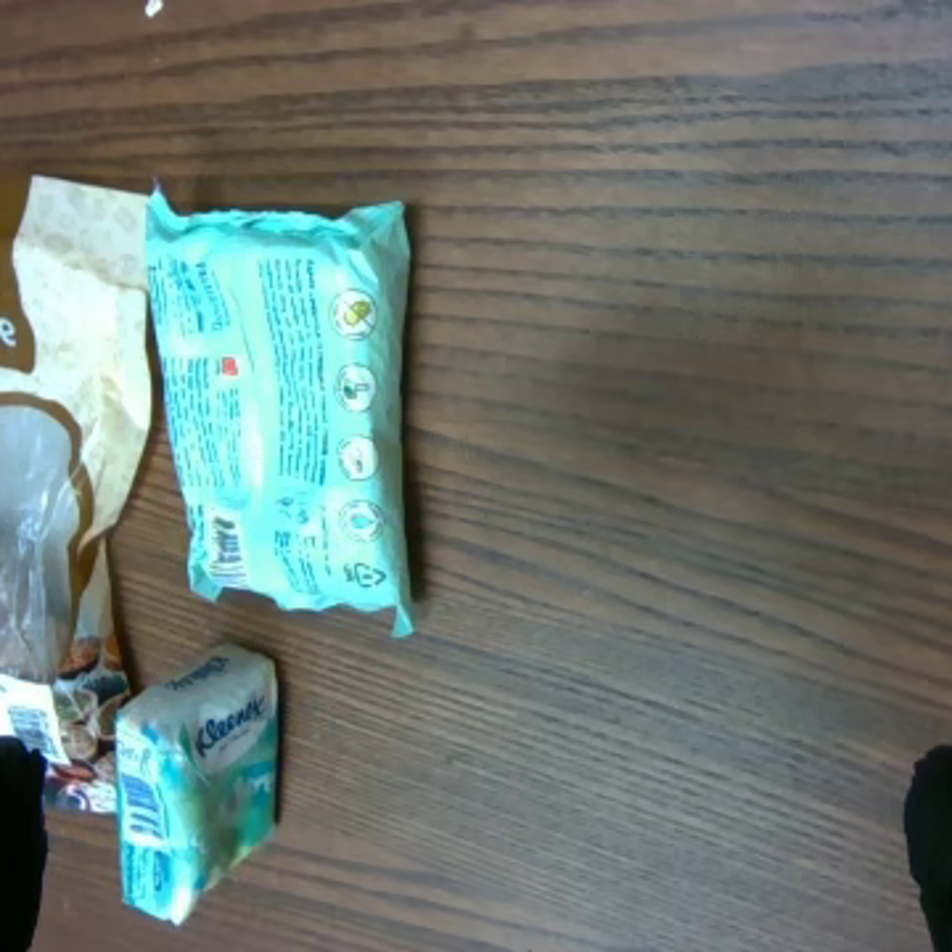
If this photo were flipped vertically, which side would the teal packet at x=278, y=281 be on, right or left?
Left

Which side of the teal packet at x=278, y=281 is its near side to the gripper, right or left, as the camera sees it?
Right

